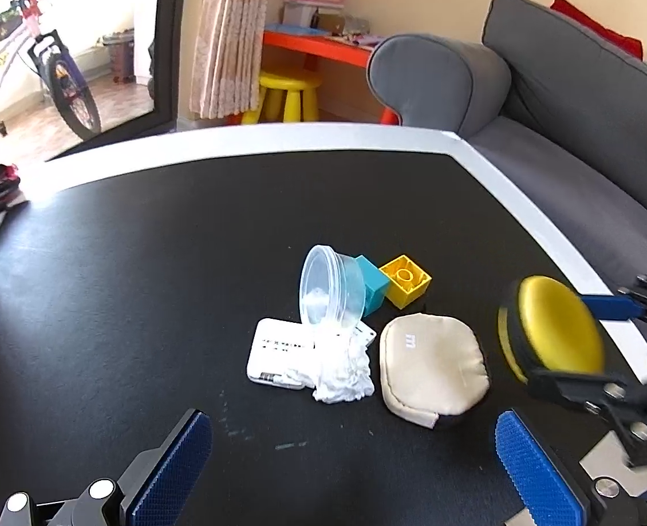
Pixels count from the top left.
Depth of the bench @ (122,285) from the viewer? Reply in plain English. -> The camera's distance to the bench @ (122,285) comes out to 9.9 in.
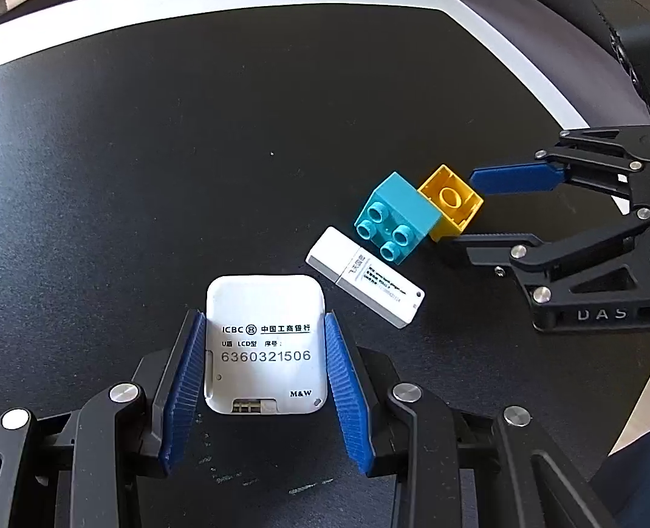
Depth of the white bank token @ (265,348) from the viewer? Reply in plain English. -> The camera's distance to the white bank token @ (265,348) comes out to 4.6 in.
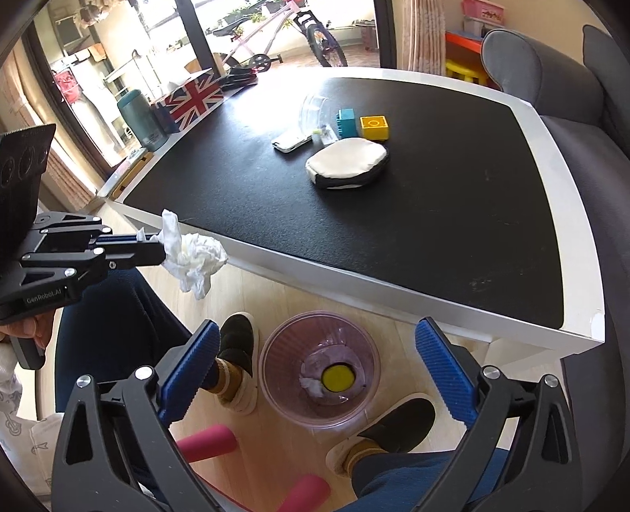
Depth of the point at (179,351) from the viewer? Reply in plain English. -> The camera's distance to the point at (179,351) comes out to 3.2 in.
